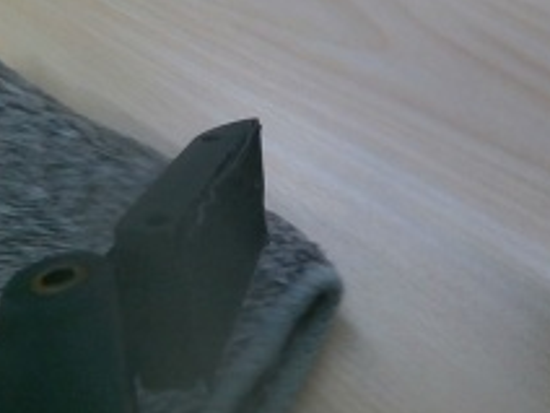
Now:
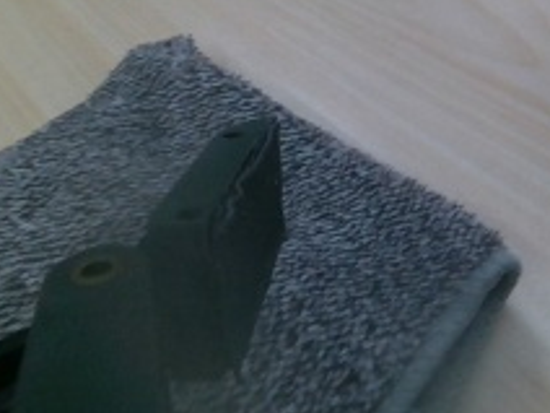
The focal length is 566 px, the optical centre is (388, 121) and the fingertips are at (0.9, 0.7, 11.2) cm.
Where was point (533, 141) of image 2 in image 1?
[380, 132]
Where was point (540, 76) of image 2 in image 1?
[387, 58]
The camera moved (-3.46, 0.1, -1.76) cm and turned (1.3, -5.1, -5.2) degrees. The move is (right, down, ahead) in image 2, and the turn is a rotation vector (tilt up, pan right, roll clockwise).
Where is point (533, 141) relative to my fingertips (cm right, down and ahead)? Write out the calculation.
Same point in image 1: (380, 132)
Lens distortion: small
Corrected for the turn = (380, 132) rotated by (-1.3, 5.1, 5.2) degrees = (429, 146)
Shift in x = 429 - 533 = -104 px
Pixels from centre = 429 - 388 = 41 px
Depth = (focal length · move right - pixels from centre · move ahead) / shift = (566 · (-3.46) - 41 · (-1.76)) / (-104) = (-1958.36 - (-72.16)) / (-104) = -1886.2 / (-104) = 18.1 cm
Right of the camera = (x - centre x) · depth / focal length = (533 - 388) · 18.1 / 566 = 4.6 cm
Down from the camera = (y - centre y) · depth / focal length = (141 - 121) · 18.1 / 566 = 0.6 cm
Offset = (right, down, depth) - fingertips = (4.6, 0.6, 18.1) - (0.9, 0.7, 11.2) = (3.7, -0.1, 6.9) cm
Between the fingers? no
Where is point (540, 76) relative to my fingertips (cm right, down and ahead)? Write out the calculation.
Same point in image 1: (387, 58)
Lens distortion: small
Corrected for the turn = (387, 58) rotated by (-1.3, 5.1, 5.2) degrees = (443, 73)
Shift in x = 443 - 540 = -97 px
Pixels from centre = 443 - 388 = 55 px
Depth = (focal length · move right - pixels from centre · move ahead) / shift = (566 · (-3.46) - 55 · (-1.76)) / (-97) = (-1958.36 - (-96.8)) / (-97) = -1861.56 / (-97) = 19.2 cm
Right of the camera = (x - centre x) · depth / focal length = (540 - 388) · 19.2 / 566 = 5.2 cm
Down from the camera = (y - centre y) · depth / focal length = (76 - 121) · 19.2 / 566 = -1.5 cm
Offset = (right, down, depth) - fingertips = (5.2, -1.5, 19.2) - (0.9, 0.7, 11.2) = (4.3, -2.2, 8.0) cm
Between the fingers? no
